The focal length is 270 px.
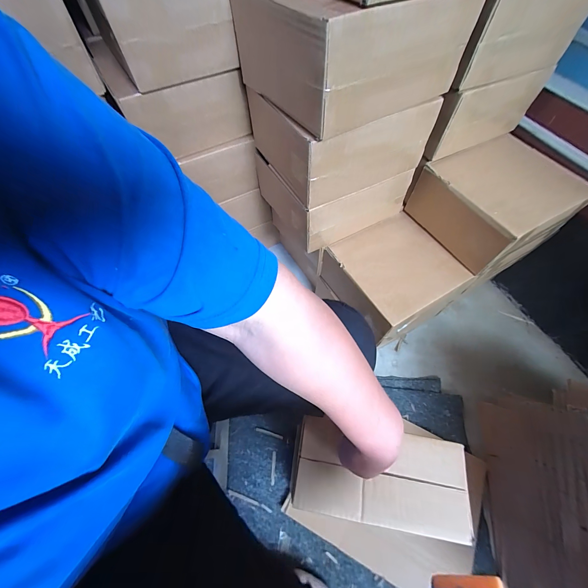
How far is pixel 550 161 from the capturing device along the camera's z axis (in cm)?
57.1

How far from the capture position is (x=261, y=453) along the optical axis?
0.64 meters

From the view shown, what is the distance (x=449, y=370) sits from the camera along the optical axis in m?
0.75

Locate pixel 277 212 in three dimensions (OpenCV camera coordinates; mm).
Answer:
(-40, -200, 673)

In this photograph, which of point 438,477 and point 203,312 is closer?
point 203,312

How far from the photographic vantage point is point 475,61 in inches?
16.45

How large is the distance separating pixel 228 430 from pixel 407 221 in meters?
0.66

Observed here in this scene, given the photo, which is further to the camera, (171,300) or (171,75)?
(171,75)

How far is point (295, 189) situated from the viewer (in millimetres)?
511

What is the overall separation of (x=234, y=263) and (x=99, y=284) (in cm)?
8.6

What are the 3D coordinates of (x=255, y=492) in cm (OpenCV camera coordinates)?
(-8.5, 43.5, 59.8)

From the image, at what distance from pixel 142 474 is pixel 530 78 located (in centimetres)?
83.0

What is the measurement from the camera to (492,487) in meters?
0.62

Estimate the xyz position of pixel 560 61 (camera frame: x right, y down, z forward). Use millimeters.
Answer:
(514, -448, 526)

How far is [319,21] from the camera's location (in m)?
0.29

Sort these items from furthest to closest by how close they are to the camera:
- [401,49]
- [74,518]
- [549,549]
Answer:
[549,549] → [401,49] → [74,518]

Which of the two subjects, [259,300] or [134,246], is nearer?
[134,246]

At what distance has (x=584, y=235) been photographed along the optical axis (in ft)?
1.98

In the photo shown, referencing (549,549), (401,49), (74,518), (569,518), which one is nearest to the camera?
(74,518)

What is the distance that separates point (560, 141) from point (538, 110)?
80 mm

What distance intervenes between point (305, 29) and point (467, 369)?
819 mm

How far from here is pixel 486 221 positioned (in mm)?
522

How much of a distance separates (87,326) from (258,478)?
1.939 ft
